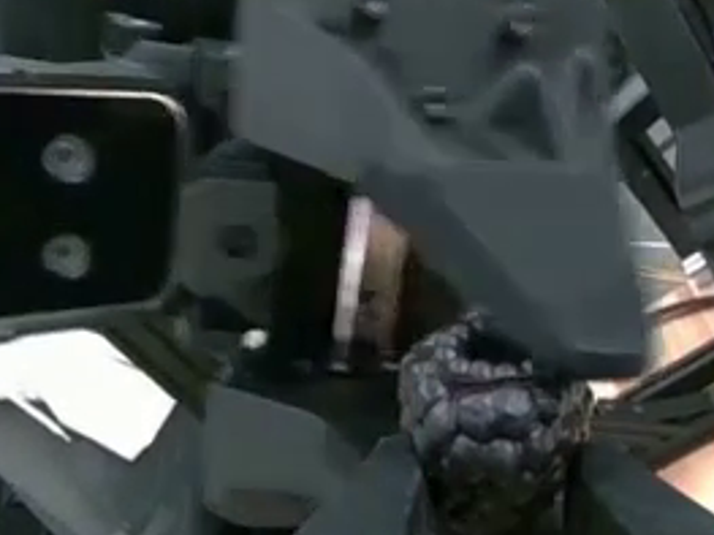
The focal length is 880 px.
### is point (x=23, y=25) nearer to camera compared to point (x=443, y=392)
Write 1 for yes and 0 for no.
0

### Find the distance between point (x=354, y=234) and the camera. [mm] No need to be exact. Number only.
162

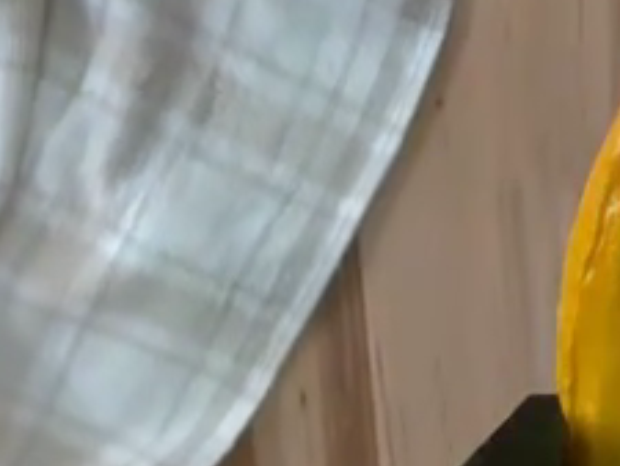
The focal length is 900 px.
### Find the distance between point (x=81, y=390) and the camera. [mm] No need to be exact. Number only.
339

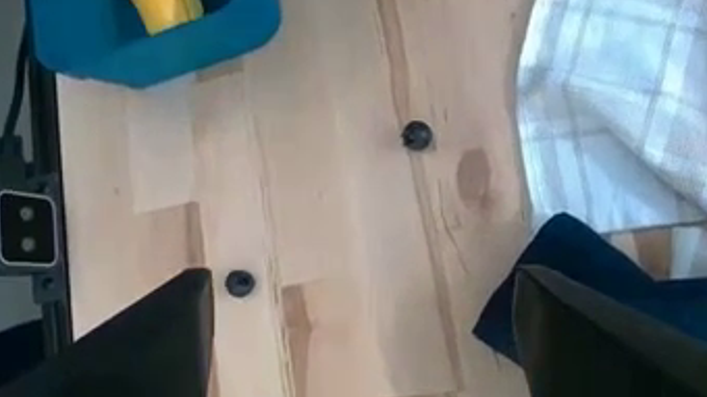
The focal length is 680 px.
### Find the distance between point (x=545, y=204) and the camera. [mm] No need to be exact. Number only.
328

